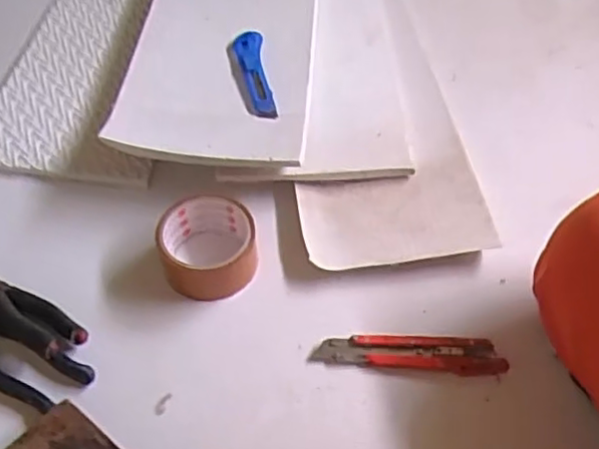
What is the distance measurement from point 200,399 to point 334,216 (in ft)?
0.700

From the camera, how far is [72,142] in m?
0.683

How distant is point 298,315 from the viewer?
1.915ft

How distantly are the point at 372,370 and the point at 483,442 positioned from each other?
0.348 ft

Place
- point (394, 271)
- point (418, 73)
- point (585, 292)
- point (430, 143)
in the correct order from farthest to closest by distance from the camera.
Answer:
point (418, 73) > point (430, 143) > point (394, 271) > point (585, 292)

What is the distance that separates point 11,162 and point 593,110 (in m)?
0.634

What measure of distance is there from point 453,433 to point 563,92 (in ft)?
1.446

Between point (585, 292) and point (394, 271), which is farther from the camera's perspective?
point (394, 271)

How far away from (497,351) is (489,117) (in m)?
0.296

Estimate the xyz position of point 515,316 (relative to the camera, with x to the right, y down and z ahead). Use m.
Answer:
(0.194, 0.083, 0.581)

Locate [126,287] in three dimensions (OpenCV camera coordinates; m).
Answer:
(-0.156, 0.057, 0.595)

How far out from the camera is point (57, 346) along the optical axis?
1.776 ft

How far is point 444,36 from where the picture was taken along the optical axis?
31.87 inches

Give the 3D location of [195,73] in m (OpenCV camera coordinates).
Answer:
(-0.109, -0.158, 0.695)

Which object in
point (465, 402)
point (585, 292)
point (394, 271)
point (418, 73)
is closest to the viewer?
point (585, 292)

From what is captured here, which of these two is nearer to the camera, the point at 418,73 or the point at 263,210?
the point at 263,210

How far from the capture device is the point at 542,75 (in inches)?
30.70

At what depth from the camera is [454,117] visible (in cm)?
73.1

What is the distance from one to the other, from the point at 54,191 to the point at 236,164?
0.192 meters

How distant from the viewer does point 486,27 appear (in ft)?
2.781

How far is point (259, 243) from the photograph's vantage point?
624 mm

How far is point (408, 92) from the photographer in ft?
2.412

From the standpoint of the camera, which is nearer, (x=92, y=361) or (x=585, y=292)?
(x=585, y=292)
